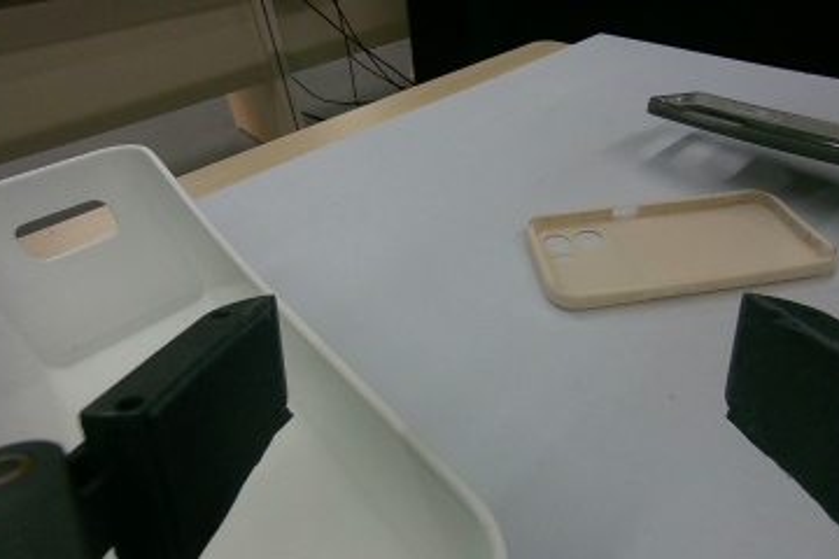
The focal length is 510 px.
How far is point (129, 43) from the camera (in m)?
1.352
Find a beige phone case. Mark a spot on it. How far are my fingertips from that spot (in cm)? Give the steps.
Where the fingertips would meet: at (508, 313), depth ≈ 11.4 cm
Beige phone case: at (681, 248), depth ≈ 31.3 cm
Forward = object depth − fingertip depth = 31.3 − 11.4 = 19.9 cm
Right of the fingertips ≈ 12.4 cm
Down from the fingertips ≈ -2.7 cm
Total distance = √(forward² + right² + down²) = √(19.9² + 12.4² + (-2.7)²) = 23.6 cm
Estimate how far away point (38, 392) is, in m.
0.251
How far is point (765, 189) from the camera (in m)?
0.358
